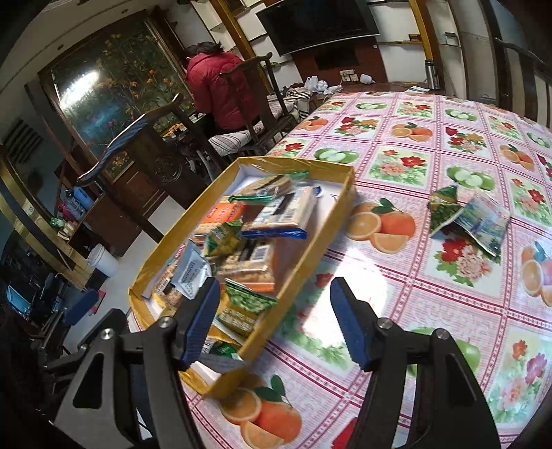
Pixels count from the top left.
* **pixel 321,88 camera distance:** 1978 millimetres
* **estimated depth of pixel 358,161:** 323 millimetres
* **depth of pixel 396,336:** 63 millimetres
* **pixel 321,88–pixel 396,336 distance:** 2549 millimetres
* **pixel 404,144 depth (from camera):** 304 millimetres
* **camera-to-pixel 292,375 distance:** 163 millimetres
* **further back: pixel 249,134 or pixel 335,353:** Pixel 249,134
